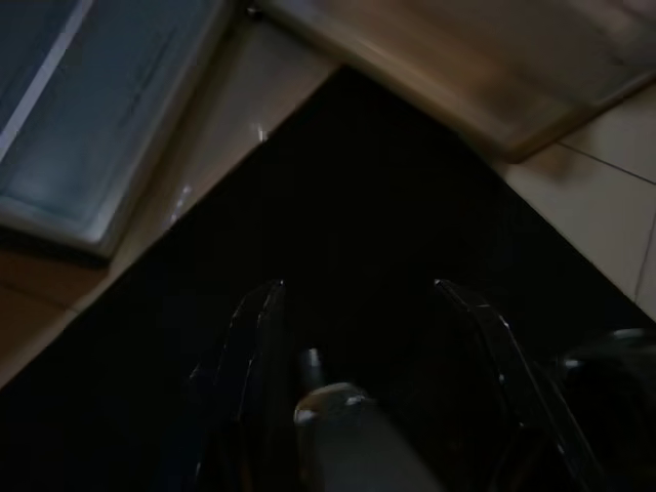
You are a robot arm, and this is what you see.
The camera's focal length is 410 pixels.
If you measured from the camera, how much farther would the spot at pixel (590,259) be than the spot at pixel (55,95) (cm)? No need to be exact.
34 cm

